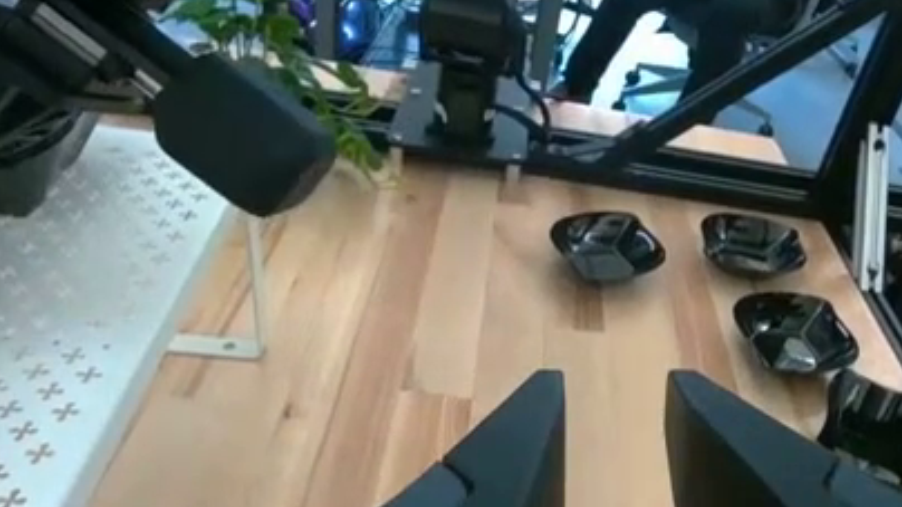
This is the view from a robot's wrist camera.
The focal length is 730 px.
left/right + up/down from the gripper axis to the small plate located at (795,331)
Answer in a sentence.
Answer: To line the gripper up with the small plate located at (795,331) in its own frame, it should move 16.0cm to the right and 15.2cm down.
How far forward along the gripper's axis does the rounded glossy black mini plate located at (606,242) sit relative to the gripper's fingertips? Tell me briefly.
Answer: 43.1cm along the approach axis.
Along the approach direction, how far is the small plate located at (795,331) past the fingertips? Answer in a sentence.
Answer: It's 37.3cm.
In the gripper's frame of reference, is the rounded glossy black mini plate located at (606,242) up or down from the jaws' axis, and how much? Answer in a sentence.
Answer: The up/down offset of the rounded glossy black mini plate located at (606,242) from the tool axis, in the gripper's own frame, is 10.4cm down.
